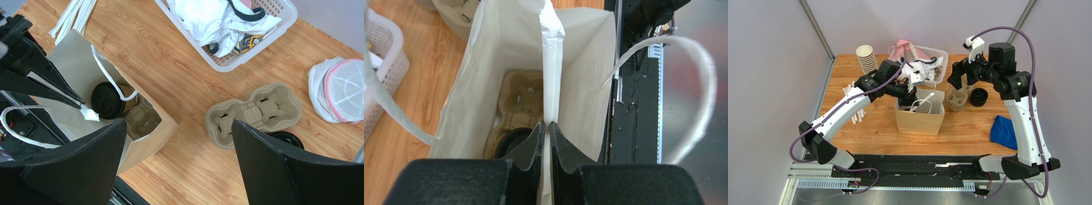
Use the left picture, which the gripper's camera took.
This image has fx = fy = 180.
- Straight-line distance, gripper fingertips to the paper bag at (64, 57) in millimetres? Tell me briefly.
- 274 mm in a straight line.
- how much do we shift the wrist sideways to center the fingers on the takeout coffee at (107, 100)
Give it in millimetres. Tell me briefly.
- From here, 166 mm left.
- How far is the takeout coffee at (107, 100) beyond where the jaws currently end, along the gripper axis in millimetres? Tell me briefly.
- Looks like 186 mm.
